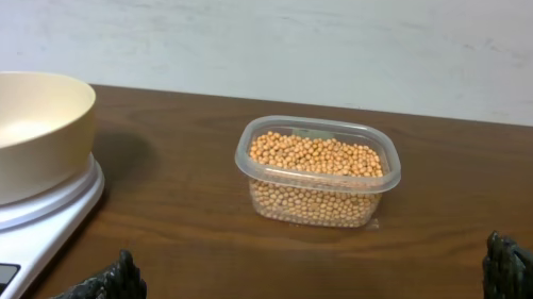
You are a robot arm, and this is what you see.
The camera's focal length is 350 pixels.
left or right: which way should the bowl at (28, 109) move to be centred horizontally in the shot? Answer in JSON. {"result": "right"}
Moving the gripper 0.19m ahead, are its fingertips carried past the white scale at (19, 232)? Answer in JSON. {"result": true}
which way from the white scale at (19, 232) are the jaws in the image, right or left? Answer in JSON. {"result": "right"}
